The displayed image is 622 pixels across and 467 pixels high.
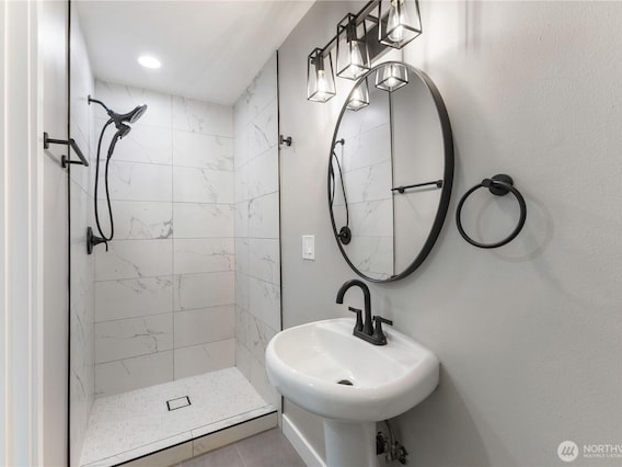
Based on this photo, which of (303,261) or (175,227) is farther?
(175,227)

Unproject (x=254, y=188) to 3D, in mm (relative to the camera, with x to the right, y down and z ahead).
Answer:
(-439, -352, 2274)

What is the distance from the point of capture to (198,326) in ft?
8.26

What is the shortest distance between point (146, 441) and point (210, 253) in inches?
53.4

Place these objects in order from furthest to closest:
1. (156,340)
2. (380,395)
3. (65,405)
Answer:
(156,340) → (65,405) → (380,395)

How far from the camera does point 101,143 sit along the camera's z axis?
2.19 meters

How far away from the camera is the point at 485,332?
2.70 ft

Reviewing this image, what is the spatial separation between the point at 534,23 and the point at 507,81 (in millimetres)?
126

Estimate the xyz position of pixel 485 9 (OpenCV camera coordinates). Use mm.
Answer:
(476, -611, 809)

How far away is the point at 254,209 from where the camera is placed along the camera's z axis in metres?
2.27

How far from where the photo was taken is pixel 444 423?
932mm

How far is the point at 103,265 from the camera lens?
2187 millimetres

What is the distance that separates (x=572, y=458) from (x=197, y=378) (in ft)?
8.08

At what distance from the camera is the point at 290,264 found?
5.91ft

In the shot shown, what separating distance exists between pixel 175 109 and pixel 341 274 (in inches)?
81.2

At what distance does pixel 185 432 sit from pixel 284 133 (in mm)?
1932

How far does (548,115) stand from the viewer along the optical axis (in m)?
0.69

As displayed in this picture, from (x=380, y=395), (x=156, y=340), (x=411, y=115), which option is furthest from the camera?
(x=156, y=340)

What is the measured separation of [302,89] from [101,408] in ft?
8.27

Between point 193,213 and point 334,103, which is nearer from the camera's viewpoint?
point 334,103

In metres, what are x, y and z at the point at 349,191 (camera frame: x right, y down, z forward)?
(0.17, -0.19, 1.31)

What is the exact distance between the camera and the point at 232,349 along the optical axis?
265cm

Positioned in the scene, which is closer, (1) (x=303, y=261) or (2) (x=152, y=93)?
(1) (x=303, y=261)
